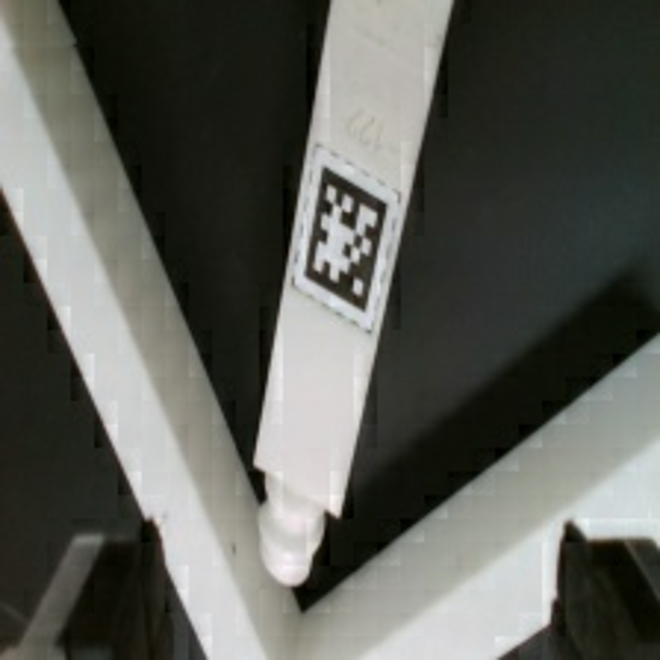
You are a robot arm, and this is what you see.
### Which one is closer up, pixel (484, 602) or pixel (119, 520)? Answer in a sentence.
Pixel (484, 602) is closest.

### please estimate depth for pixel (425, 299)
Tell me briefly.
165 millimeters from the camera.

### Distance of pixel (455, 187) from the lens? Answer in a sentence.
It's about 157 millimeters away.

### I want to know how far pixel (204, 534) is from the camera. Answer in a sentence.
It's about 161 millimeters away.

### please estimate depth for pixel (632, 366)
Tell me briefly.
Depth: 159 millimeters.

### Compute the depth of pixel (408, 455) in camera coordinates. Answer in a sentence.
The depth is 177 millimeters.

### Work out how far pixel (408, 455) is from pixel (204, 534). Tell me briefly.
Around 76 millimeters, point to point.

